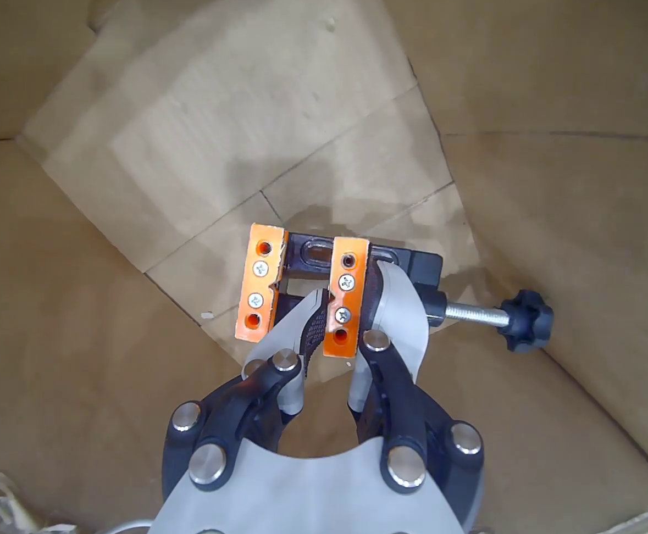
The camera depth at the box floor near column 213, row 115 is 15.5 cm.
The camera depth at the spot at pixel column 220, row 400 is 7.2 cm.
The camera depth at the small black vise near column 345, row 296 is 13.1 cm.
The camera depth at the spot at pixel column 238, row 125 is 15.9 cm.
